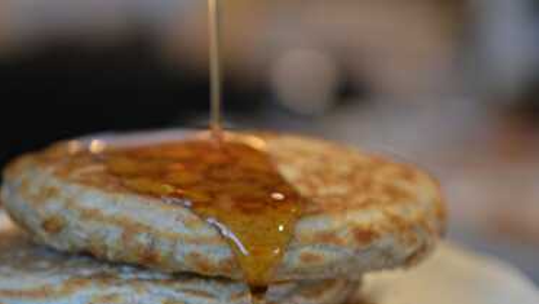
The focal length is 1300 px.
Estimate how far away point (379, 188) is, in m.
0.32
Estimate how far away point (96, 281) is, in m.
0.30
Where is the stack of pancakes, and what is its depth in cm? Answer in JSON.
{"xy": [172, 301], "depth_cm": 29.5}
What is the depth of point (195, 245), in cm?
29.0
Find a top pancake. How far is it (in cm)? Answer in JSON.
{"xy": [183, 242], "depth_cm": 29.0}
